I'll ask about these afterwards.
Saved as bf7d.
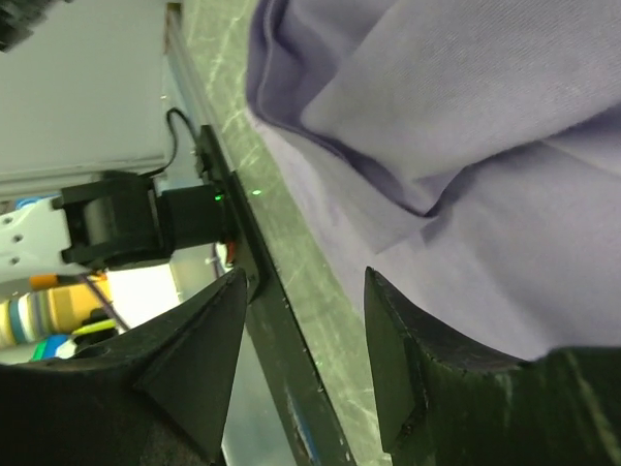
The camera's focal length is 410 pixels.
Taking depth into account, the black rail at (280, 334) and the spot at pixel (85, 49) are 45.2 cm apart.
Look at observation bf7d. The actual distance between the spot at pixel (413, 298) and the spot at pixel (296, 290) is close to 14.7 cm.
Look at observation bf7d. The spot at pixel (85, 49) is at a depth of 52.6 cm.
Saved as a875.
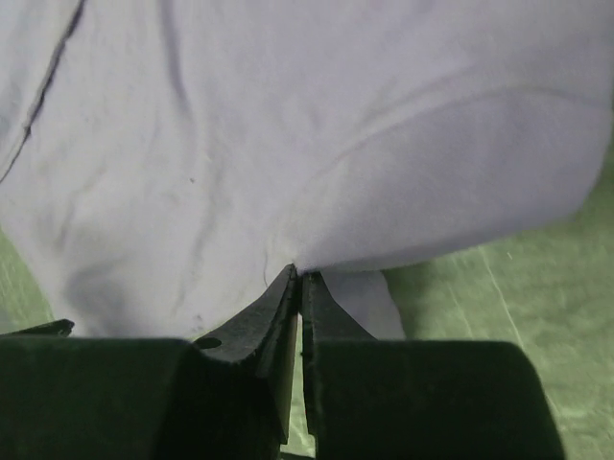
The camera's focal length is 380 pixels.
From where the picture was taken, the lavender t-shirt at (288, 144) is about 22.5 cm away.
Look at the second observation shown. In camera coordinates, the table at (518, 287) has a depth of 18.2 cm.
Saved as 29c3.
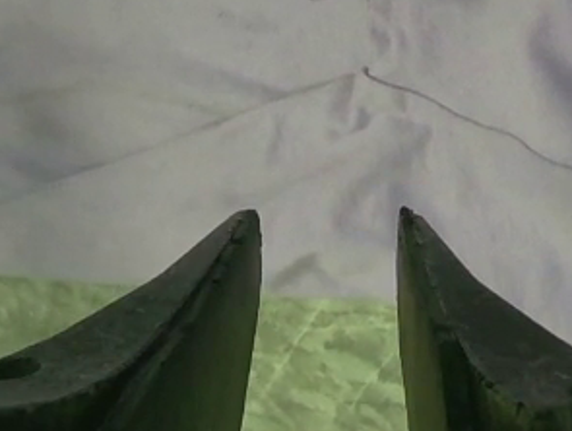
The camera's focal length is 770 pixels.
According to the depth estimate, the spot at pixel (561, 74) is 19.7 cm from the camera.
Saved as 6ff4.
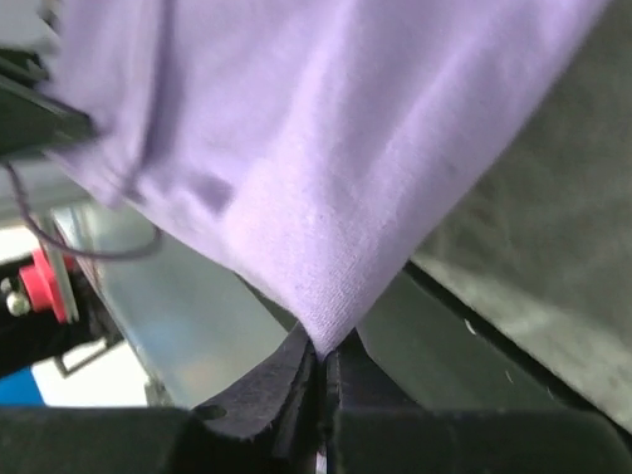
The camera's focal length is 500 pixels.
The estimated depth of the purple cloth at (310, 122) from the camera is 17.1 cm.
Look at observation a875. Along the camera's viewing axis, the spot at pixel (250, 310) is 9.8 cm out.
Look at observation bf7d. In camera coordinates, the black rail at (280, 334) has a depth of 37.8 cm.
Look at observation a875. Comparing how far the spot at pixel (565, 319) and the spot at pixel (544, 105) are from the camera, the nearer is the spot at pixel (544, 105).
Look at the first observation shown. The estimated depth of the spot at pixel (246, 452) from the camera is 59.4 cm.
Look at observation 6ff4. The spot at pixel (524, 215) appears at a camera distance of 18.0 cm.
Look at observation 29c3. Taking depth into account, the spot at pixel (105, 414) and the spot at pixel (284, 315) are 27.4 cm apart.
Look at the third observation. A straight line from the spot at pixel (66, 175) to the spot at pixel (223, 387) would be 31.9 cm long.
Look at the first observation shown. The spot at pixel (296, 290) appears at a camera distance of 33.6 cm.
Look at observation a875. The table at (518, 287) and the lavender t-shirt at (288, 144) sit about 14.6 cm from each other.
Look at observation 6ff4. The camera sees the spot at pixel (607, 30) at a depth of 14.0 cm.
